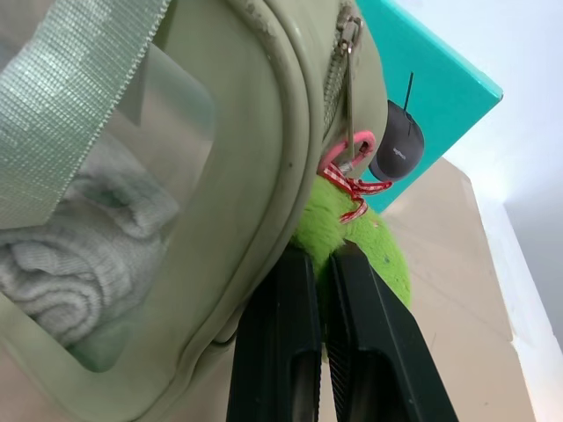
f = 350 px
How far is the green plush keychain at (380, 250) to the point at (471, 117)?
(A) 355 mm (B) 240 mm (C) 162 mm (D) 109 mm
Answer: B
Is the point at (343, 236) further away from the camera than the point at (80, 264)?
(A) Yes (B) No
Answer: B
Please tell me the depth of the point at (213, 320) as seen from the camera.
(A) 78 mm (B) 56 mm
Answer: A
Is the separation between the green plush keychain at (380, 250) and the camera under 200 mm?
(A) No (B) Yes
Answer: B
